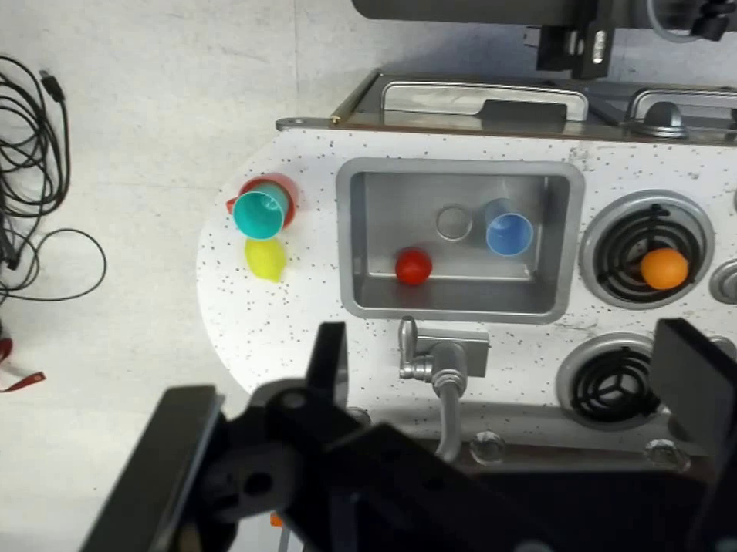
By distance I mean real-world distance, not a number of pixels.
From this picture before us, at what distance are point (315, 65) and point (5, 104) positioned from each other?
24.57 inches

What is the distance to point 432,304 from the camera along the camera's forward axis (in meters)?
0.634

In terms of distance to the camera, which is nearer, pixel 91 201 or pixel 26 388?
pixel 91 201

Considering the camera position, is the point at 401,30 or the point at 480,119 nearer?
the point at 480,119

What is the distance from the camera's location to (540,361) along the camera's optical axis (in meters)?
0.620

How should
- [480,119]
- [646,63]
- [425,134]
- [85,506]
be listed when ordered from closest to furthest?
[425,134] → [480,119] → [646,63] → [85,506]

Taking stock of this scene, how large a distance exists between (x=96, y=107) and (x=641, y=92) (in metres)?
1.004

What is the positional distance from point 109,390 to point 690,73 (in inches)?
57.89

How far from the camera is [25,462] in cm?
160.2

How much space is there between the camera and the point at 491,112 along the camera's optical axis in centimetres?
64.1

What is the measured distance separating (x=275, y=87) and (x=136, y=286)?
1.852 ft

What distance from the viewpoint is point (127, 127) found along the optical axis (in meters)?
1.164

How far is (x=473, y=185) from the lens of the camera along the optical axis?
0.626m

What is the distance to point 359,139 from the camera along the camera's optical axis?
0.567m

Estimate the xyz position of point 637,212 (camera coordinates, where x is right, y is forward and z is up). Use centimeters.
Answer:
(26.2, 53.4, 6.2)

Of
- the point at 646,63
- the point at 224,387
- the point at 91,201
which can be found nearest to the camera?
the point at 646,63

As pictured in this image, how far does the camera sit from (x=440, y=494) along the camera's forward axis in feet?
0.263

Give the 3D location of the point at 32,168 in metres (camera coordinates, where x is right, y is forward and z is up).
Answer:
(-0.693, 1.220, 0.223)

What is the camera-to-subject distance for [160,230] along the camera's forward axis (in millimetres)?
1255

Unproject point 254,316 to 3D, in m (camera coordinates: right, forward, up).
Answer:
(-0.132, 0.667, -0.047)

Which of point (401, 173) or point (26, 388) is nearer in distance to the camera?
point (401, 173)

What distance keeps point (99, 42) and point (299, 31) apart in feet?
1.250

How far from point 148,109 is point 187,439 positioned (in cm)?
117.2
